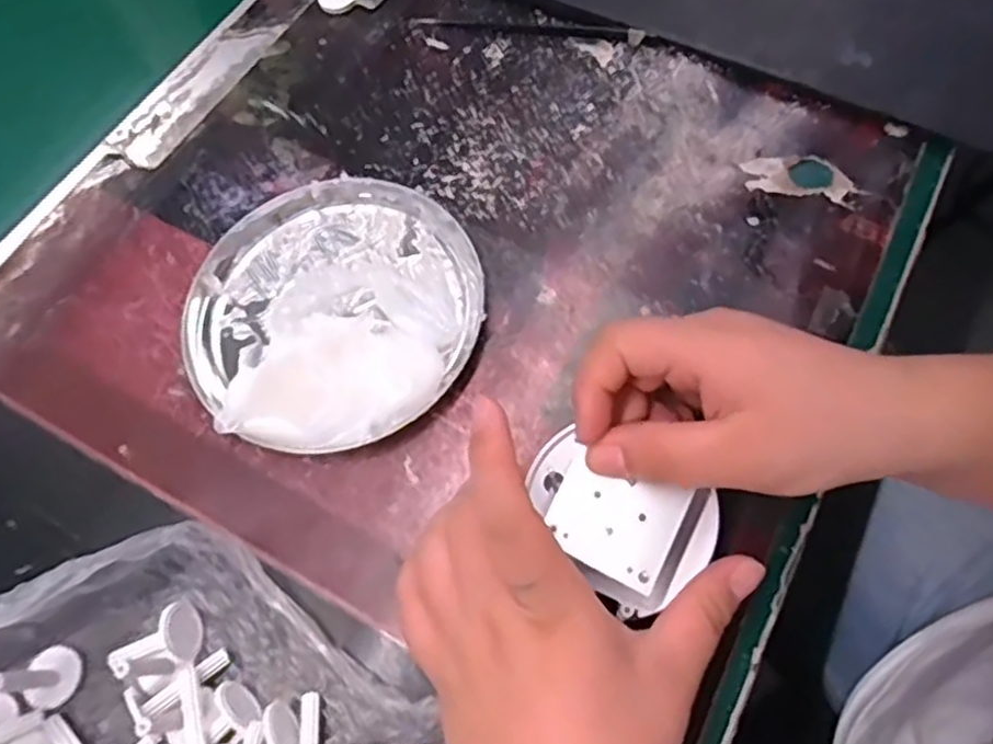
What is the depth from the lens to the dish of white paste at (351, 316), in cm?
32.4
